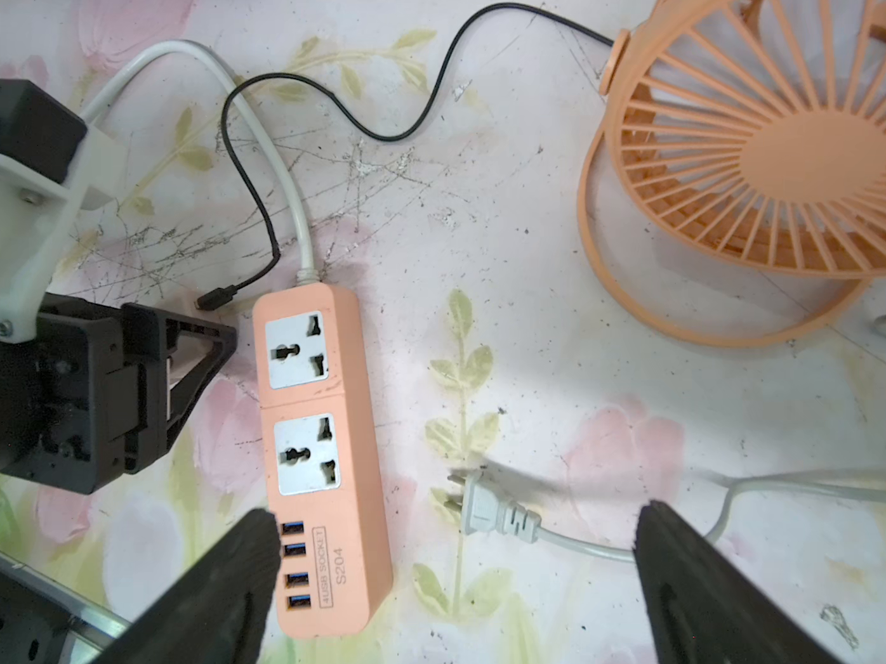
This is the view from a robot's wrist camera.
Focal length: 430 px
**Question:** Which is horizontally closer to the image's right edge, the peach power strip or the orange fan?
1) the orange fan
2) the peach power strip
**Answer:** 1

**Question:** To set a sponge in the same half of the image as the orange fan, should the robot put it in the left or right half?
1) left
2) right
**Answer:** 2

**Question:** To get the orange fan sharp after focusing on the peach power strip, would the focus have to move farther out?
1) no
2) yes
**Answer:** 1

